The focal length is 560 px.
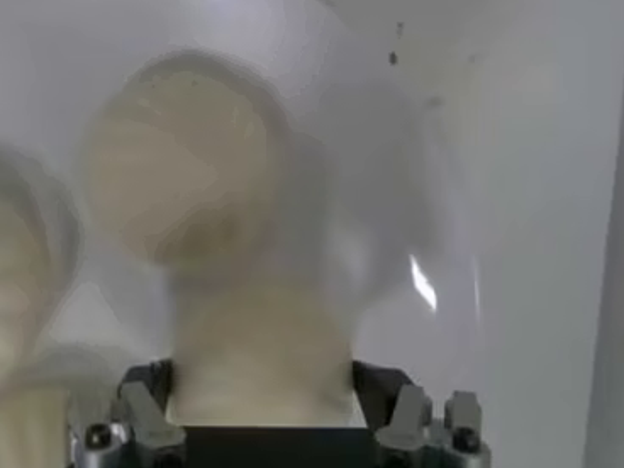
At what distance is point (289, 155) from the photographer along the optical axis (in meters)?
0.26

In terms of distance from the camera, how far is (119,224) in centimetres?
22.7

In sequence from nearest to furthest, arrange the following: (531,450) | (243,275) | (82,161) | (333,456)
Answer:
(333,456) < (82,161) < (243,275) < (531,450)

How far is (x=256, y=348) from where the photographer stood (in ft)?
0.75

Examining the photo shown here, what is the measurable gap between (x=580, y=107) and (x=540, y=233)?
75 millimetres

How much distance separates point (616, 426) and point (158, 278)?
26.6 cm

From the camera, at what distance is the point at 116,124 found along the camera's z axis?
0.23m

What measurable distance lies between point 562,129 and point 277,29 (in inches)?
6.89

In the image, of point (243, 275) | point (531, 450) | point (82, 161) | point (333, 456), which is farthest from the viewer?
point (531, 450)

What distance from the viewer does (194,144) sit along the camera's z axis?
9.42 inches

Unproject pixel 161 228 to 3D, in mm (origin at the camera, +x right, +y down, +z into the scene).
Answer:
(-64, -3, 233)

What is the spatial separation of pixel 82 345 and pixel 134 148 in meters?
0.09

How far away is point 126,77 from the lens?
227 millimetres

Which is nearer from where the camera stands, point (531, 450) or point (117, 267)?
point (117, 267)

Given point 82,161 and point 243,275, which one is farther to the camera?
point 243,275

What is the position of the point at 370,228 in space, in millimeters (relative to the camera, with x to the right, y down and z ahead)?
(26, -3, 273)

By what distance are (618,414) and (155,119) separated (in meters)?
0.29

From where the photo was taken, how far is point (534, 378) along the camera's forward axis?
31.8 centimetres

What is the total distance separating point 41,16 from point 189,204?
0.09 meters

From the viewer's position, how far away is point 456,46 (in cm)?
30.3

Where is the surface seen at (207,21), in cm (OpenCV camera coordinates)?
(-4.5, -9.0, 23.7)

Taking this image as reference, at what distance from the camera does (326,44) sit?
0.835ft

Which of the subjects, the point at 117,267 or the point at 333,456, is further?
the point at 117,267
